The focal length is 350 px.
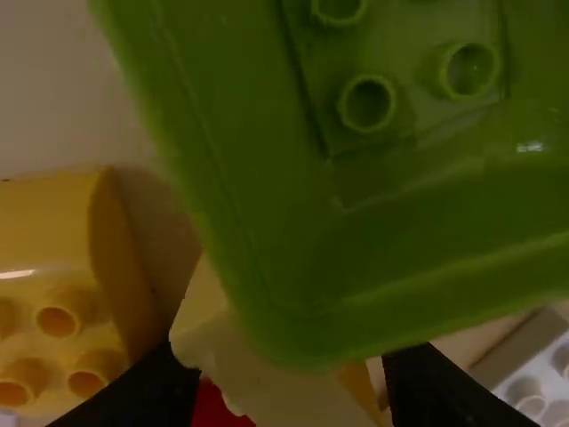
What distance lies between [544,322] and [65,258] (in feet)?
0.43

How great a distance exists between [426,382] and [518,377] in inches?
2.17

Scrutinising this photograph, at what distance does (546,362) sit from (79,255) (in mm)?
126

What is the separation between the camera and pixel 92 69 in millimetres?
76

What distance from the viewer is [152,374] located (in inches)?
2.58

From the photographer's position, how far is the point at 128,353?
83 mm

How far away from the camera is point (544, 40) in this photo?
2.37 inches

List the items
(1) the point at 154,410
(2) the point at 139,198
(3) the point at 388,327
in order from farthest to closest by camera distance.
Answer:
1. (2) the point at 139,198
2. (1) the point at 154,410
3. (3) the point at 388,327

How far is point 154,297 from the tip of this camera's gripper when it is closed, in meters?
0.04

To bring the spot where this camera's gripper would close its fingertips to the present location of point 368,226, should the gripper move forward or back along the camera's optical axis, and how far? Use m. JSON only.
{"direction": "back", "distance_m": 0.032}

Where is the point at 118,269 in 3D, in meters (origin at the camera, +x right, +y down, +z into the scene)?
(-0.042, 0.013, 0.083)

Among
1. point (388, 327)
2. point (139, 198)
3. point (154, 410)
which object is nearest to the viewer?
point (388, 327)

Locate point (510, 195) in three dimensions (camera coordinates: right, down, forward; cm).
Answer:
(3.8, -0.4, 6.0)

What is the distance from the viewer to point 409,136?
6.7 centimetres

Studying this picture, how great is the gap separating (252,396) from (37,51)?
0.280 feet

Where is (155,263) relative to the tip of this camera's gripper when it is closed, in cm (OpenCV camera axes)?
(-3.8, -2.1, 0.1)

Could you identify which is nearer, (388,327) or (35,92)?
(388,327)

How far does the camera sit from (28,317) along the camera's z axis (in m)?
0.07

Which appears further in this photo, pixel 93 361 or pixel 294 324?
pixel 93 361

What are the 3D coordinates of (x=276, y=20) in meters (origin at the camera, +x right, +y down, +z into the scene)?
(-0.003, -0.033, 0.059)

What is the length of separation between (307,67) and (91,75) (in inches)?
1.97

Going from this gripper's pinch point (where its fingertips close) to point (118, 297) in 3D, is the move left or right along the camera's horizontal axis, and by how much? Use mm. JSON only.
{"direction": "left", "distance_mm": 41}

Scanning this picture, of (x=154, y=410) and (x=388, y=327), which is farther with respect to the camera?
(x=154, y=410)

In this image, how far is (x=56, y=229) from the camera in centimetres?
7.5

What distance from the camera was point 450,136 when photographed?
0.219ft

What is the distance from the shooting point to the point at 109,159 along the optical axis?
84mm
